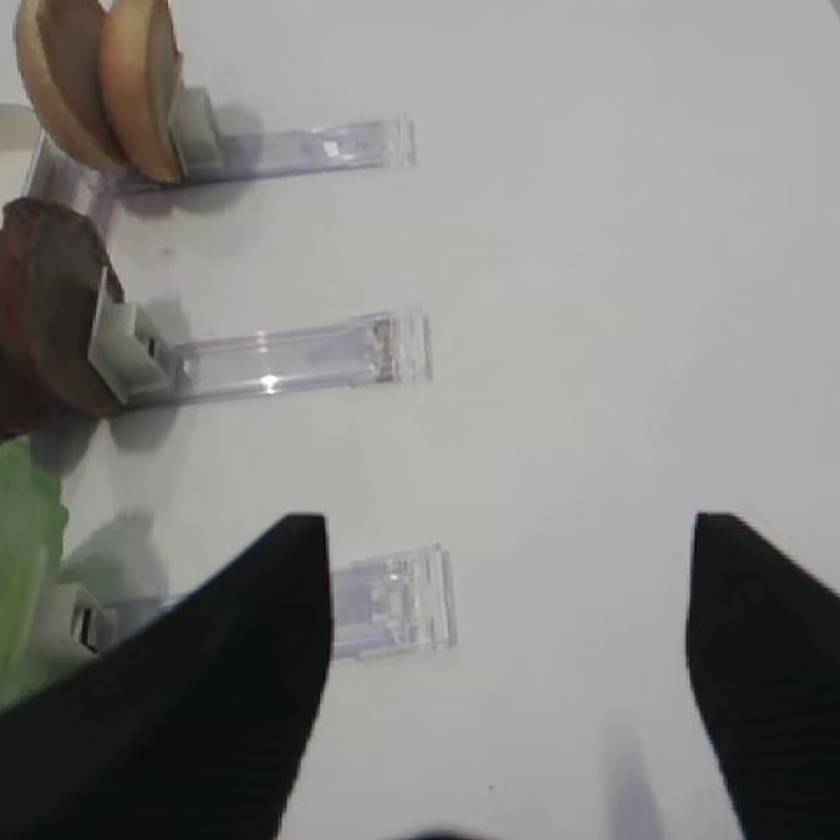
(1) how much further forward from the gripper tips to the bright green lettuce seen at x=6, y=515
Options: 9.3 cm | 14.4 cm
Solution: 14.4 cm
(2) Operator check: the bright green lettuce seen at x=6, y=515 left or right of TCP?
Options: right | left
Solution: left
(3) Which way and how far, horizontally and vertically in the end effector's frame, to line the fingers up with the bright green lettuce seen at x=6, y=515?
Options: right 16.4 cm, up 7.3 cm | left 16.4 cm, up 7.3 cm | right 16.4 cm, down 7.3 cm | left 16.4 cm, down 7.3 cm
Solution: left 16.4 cm, down 7.3 cm
